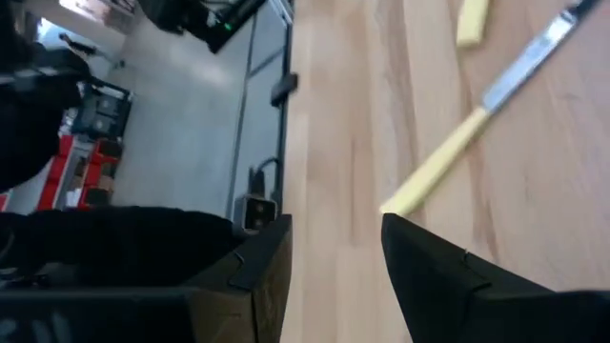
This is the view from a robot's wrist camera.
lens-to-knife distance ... 248 mm
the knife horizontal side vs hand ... right
